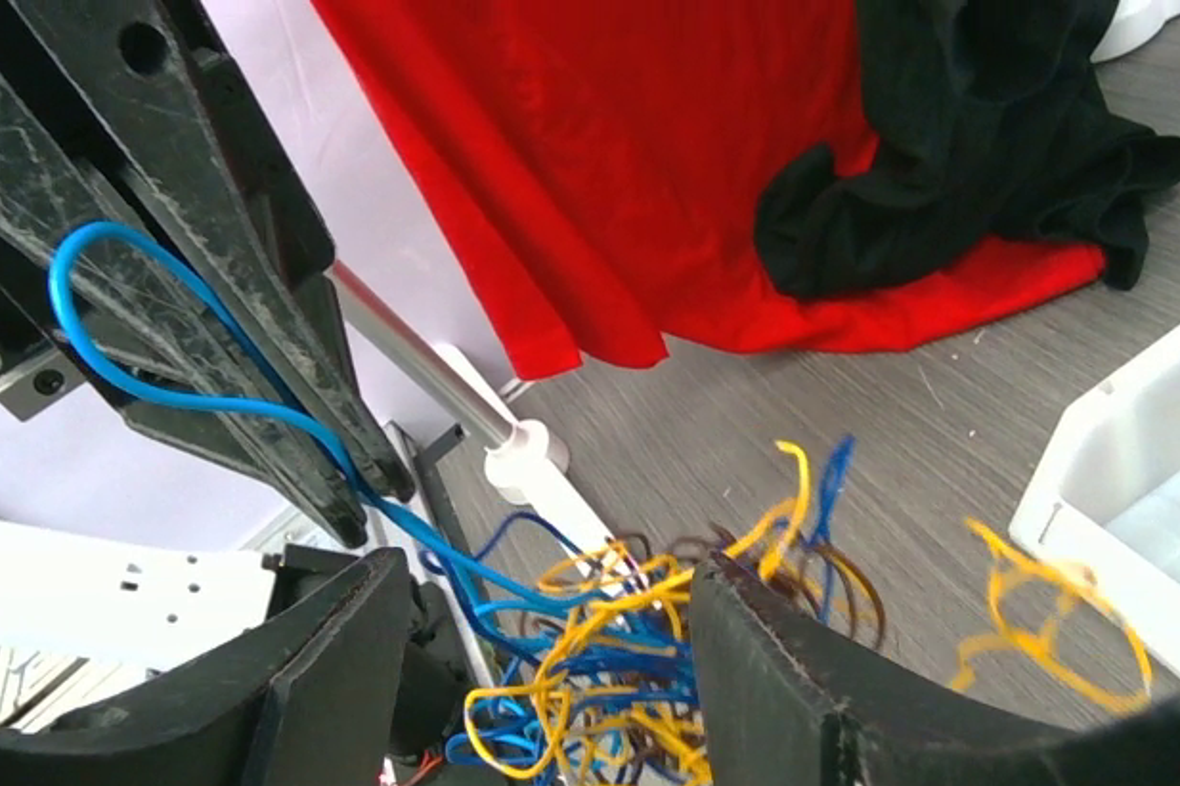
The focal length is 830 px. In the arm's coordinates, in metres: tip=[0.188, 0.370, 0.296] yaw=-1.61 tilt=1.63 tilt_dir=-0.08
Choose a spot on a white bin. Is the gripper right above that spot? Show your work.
White bin: pixel (1146, 488)
Going straight down, the gripper lands: below the image
Error right in the image ≈ 0.150 m
Error up in the image ≈ 0.155 m
Image right, in the arm's axes = (cos(yaw), sin(yaw)) = (cos(-1.61), sin(-1.61)) = (-0.039, -0.999)
Image up, in the arm's axes = (-sin(yaw), cos(yaw)) = (0.999, -0.039)
Move = error right × image right + error up × image up = 0.150 × (-0.039, -0.999) + 0.155 × (0.999, -0.039) = (0.149, -0.156) m
New position = tip + move = (0.188, 0.370) + (0.149, -0.156) = (0.337, 0.214) m
Length of the move = √(0.149² + (-0.156)²) = 0.216 m
Lined up (within 0.02 m)? 0.216 ≥ 0.02, so no
